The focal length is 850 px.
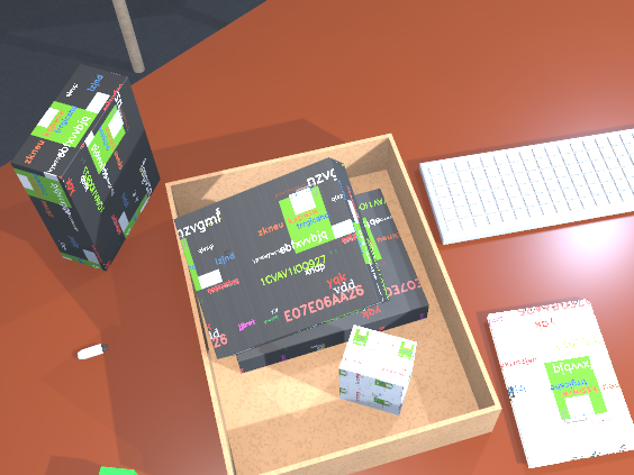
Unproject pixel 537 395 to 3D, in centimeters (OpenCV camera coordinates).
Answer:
(26.2, 18.8, 98.8)

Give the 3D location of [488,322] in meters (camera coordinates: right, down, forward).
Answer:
(0.215, 0.107, 1.050)

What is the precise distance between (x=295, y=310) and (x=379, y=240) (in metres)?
0.199

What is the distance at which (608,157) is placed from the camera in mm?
1165

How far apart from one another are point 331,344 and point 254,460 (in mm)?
164

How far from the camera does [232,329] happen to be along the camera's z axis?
0.944 m

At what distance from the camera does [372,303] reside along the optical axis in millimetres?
894

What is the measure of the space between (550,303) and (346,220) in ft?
1.066

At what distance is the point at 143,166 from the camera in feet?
3.674

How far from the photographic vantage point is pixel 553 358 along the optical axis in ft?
3.320

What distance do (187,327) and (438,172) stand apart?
0.395 metres

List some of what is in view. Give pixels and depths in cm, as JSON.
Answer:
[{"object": "book", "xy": [561, 383], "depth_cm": 99.5}, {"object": "box", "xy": [89, 166], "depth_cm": 98.6}, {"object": "keyboard", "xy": [577, 180], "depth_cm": 114.2}]

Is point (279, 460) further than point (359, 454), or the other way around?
point (279, 460)

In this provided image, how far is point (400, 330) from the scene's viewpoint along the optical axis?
1.046 meters

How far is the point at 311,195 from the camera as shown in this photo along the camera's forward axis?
36.21 inches

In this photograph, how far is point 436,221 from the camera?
1.126m
